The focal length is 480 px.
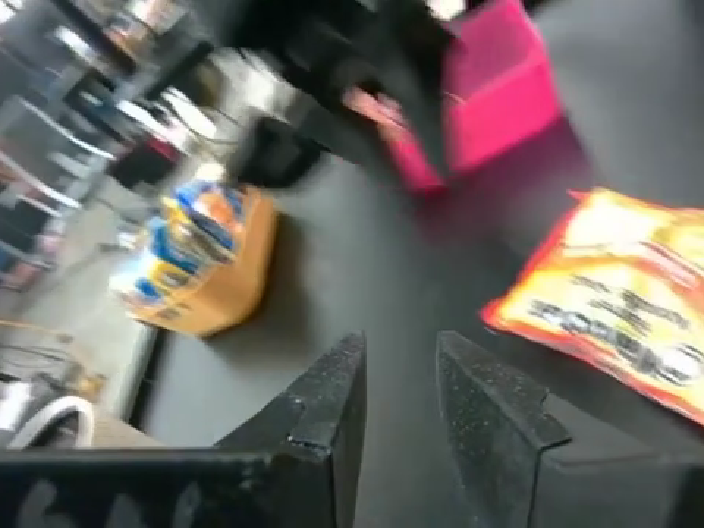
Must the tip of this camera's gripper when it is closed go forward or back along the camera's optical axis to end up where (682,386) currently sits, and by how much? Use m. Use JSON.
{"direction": "forward", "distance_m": 0.104}

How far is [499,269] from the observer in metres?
0.352

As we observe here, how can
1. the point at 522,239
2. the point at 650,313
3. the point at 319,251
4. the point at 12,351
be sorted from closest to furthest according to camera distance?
the point at 650,313, the point at 522,239, the point at 319,251, the point at 12,351

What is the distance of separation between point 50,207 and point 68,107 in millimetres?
780

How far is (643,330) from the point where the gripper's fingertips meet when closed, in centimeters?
18.4

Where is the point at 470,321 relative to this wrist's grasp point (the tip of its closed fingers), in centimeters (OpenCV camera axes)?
(7.4, 2.2, 23.4)

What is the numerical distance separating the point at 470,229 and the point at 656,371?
19.4cm

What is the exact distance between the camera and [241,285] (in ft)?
1.662

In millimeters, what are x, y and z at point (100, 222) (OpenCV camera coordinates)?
(-2414, -401, 4579)

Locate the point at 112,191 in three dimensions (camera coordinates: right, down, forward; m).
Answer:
(-2.101, -0.636, 4.183)

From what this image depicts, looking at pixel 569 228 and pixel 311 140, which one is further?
pixel 569 228

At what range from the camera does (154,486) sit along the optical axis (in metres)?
0.035

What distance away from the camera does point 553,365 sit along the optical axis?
11.28 inches

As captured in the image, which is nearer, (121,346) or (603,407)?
(603,407)

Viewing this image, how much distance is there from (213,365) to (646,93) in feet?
1.560

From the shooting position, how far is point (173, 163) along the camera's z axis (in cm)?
388.6

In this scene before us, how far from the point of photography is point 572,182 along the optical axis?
355mm

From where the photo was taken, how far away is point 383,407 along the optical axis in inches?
13.70

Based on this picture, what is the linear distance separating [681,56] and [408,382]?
323 millimetres

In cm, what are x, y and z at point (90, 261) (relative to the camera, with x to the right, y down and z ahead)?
(-228.3, -1.9, 415.6)

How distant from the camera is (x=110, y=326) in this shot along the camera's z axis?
3.112 meters

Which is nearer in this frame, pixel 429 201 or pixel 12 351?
pixel 429 201

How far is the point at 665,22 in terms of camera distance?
0.387 meters

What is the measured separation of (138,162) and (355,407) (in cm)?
413.7

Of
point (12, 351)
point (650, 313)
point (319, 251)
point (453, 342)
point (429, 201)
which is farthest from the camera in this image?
point (12, 351)

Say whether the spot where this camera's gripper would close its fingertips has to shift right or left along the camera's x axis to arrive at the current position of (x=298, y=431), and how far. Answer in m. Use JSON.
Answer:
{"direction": "left", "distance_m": 0.019}

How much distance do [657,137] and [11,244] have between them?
5.095 m
